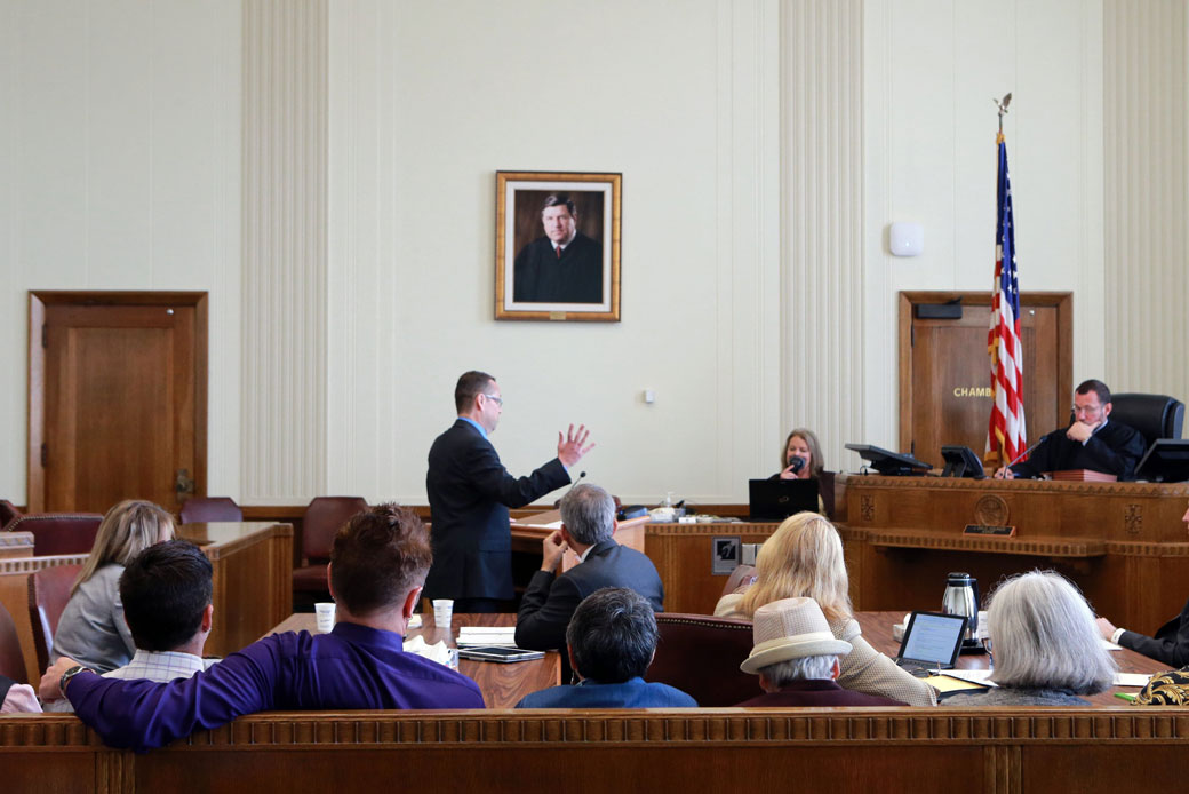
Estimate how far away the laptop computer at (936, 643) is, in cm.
335.9
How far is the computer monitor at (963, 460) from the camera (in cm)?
624.2
